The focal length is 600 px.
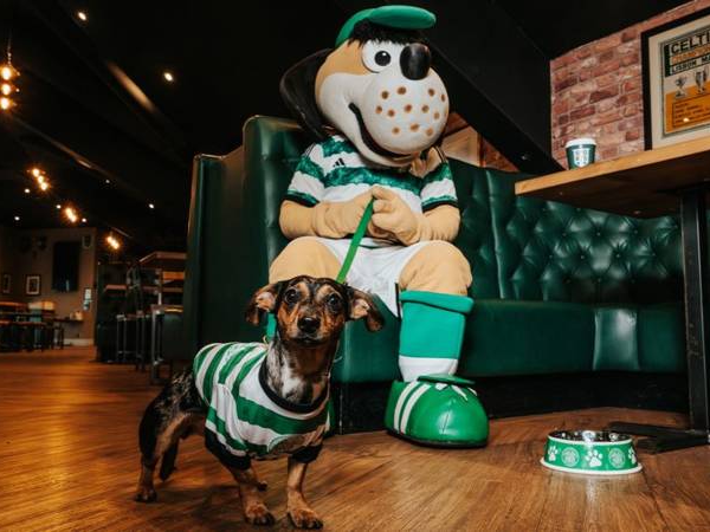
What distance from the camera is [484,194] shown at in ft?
9.17

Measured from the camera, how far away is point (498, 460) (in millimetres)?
1470

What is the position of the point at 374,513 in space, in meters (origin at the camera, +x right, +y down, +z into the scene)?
(0.03, 0.42, 1.02)

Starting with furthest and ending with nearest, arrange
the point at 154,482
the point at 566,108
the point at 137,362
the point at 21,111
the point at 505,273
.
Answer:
the point at 21,111
the point at 137,362
the point at 566,108
the point at 505,273
the point at 154,482

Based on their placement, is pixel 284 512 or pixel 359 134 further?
pixel 359 134

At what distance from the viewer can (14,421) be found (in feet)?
7.34

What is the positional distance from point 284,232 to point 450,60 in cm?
202

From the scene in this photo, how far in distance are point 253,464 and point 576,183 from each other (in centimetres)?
119

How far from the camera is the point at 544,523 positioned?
3.17 ft

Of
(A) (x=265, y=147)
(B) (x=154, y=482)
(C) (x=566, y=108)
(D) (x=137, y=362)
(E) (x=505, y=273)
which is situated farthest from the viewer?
(D) (x=137, y=362)

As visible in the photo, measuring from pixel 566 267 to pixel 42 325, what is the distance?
12.4 meters

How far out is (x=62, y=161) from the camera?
459 inches

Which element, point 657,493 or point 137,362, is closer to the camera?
point 657,493

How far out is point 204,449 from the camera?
1.63m

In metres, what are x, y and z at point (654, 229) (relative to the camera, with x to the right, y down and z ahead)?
(1.40, -0.17, 2.76)

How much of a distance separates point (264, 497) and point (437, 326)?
0.72 meters

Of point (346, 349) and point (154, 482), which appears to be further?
point (346, 349)

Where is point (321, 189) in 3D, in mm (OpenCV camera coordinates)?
(-108, -247, 1940)

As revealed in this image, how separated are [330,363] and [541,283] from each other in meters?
2.17

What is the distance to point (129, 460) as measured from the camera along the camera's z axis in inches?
60.0

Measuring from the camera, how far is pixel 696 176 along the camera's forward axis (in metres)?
1.66

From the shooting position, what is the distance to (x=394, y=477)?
1293 millimetres

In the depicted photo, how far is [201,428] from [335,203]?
35.1 inches
